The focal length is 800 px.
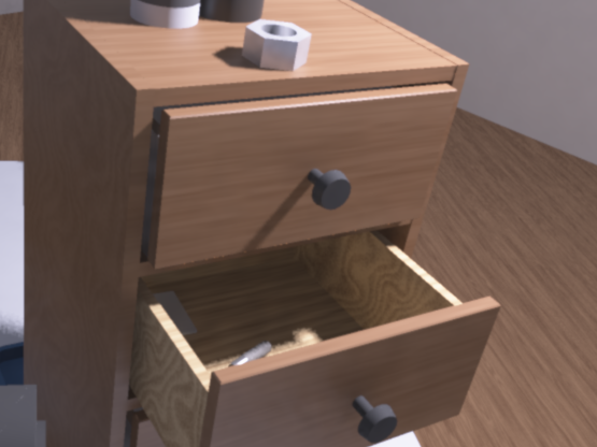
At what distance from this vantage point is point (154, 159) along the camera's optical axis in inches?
19.72

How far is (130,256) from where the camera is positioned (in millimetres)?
521

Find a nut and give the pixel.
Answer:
(274, 46)

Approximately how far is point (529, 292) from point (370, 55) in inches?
79.52

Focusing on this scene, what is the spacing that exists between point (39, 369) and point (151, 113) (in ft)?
1.29

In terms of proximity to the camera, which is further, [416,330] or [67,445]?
[67,445]

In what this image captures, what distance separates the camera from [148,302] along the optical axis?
0.55m

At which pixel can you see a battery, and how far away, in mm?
[253,354], 644 mm

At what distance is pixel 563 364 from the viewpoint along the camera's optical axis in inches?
86.28

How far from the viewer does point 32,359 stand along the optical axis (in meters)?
0.78

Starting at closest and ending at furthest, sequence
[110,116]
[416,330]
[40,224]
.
[110,116], [416,330], [40,224]

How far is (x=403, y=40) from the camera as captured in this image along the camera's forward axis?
2.064 feet

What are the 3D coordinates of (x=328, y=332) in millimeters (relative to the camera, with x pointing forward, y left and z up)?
(702, -26, -95)

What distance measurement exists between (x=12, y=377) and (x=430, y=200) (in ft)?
6.95

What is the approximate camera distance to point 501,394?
6.686 ft

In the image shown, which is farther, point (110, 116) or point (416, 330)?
point (416, 330)

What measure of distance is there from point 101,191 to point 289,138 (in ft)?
0.44

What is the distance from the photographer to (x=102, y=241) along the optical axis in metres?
0.55

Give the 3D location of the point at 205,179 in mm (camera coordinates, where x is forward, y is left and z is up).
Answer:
(507, 59, 28)
